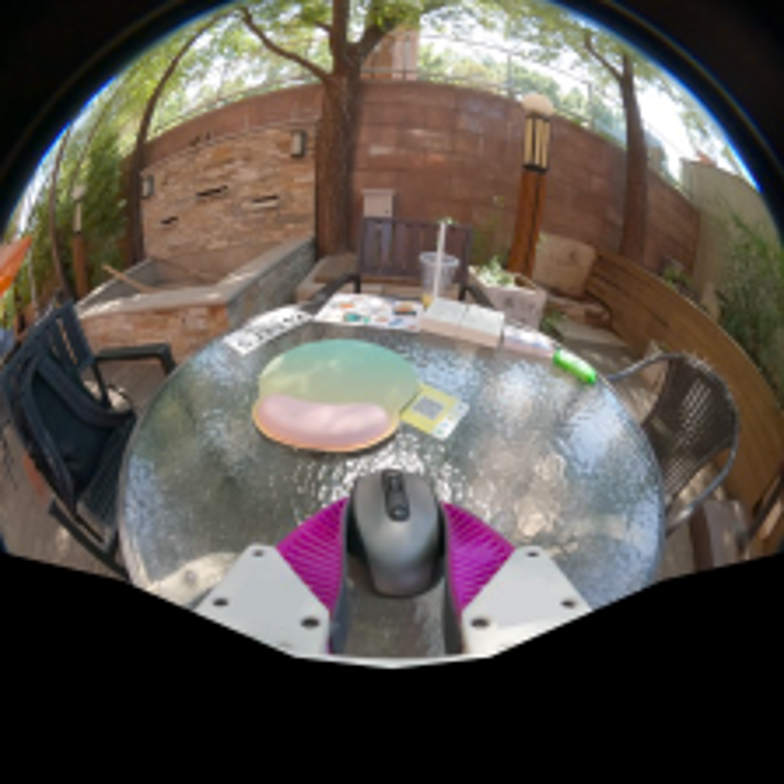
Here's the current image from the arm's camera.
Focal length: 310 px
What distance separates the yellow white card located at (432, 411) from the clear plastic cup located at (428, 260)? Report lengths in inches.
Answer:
15.2 in
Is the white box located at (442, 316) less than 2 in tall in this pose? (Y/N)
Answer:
Y
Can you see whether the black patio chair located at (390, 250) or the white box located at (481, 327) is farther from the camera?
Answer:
The black patio chair
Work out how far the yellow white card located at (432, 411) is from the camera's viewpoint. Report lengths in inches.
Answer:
15.5 in
